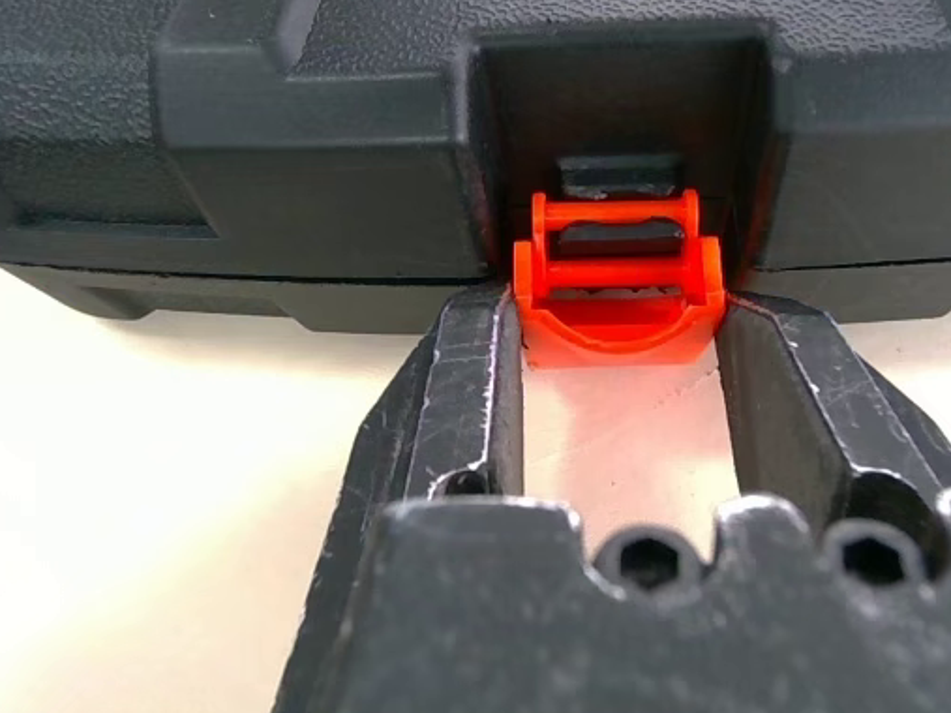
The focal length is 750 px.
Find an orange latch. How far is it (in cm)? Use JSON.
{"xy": [603, 310], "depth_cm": 10.6}
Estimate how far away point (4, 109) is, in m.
0.094
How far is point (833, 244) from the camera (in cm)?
9.8
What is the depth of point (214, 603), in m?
0.120
